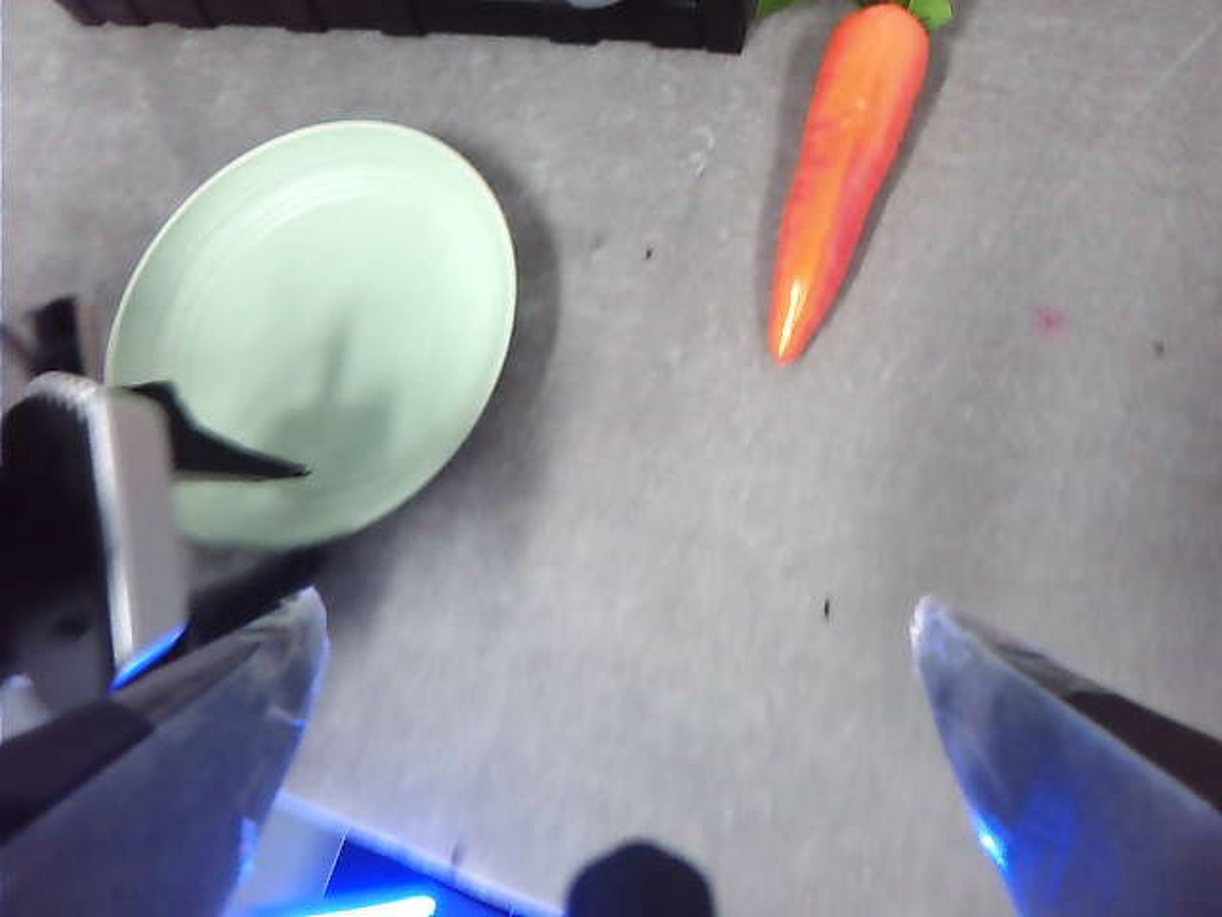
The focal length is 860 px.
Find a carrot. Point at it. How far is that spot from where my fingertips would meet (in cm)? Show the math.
Where the fingertips would meet: pixel (625, 622), depth ≈ 13.4 cm
Carrot: pixel (841, 163), depth ≈ 32.8 cm
Forward = object depth - fingertip depth = 32.8 - 13.4 = 19.4 cm
Right of the fingertips ≈ 8.2 cm
Down from the fingertips ≈ -13.7 cm
Total distance = sqrt(forward^2 + right^2 + down^2) = sqrt(19.4^2 + 8.2^2 + (-13.7)^2) = 25.1 cm
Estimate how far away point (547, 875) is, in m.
0.312
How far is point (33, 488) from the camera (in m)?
0.224
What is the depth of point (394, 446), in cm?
37.5
